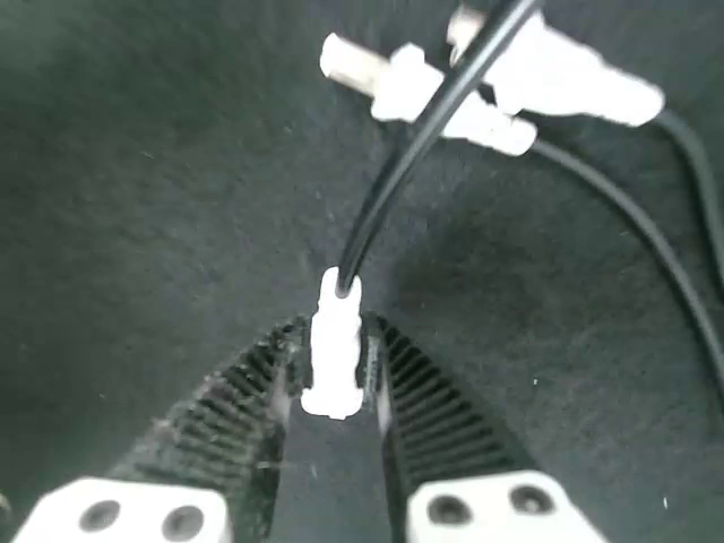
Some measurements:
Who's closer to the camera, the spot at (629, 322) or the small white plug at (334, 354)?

small white plug at (334, 354)

